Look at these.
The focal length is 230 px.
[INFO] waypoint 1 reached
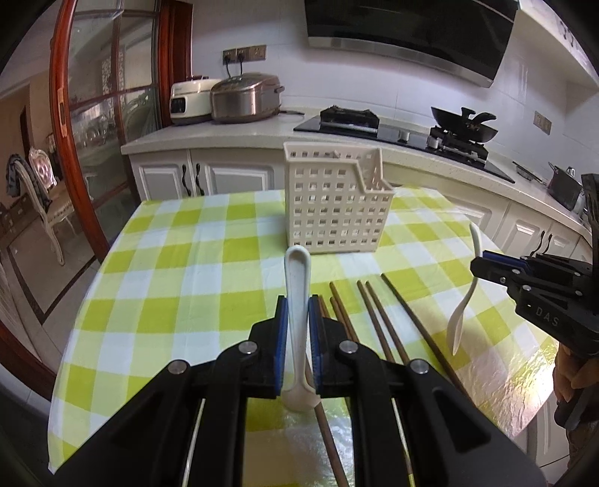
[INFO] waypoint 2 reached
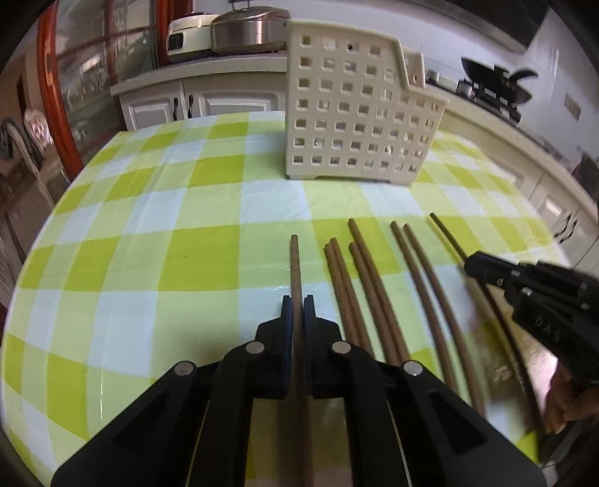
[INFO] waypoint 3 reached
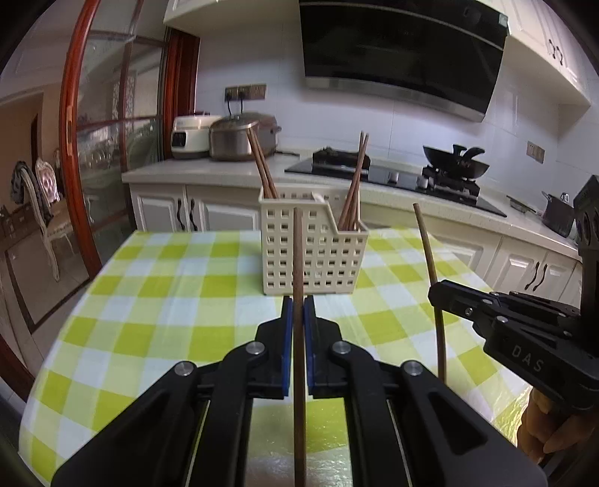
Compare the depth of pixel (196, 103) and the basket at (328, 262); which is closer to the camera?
The basket at (328, 262)
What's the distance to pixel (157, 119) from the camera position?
Approx. 1060 mm
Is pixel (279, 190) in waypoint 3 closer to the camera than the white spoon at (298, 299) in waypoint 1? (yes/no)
No
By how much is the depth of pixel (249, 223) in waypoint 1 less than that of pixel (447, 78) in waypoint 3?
243 mm
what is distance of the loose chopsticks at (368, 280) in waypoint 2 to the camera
Approx. 146 mm
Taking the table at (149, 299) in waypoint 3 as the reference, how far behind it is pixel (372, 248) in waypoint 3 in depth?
Approx. 190 mm
